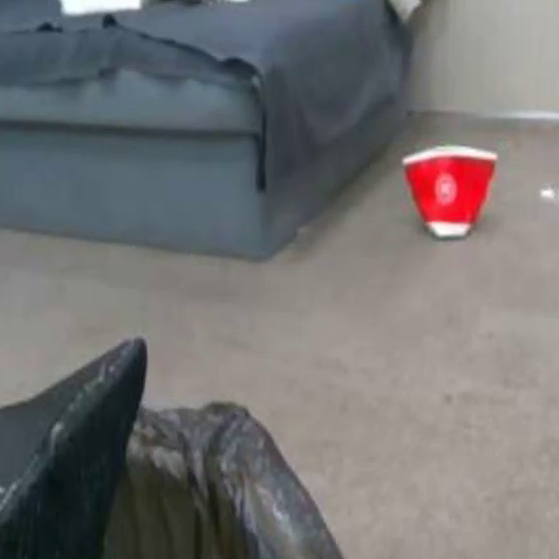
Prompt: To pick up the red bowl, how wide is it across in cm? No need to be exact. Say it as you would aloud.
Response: Thirteen centimetres.

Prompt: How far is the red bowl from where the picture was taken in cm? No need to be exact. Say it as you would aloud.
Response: One hundred four centimetres.

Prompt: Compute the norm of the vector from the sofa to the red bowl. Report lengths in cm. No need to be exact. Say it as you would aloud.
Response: Fifty-nine centimetres.

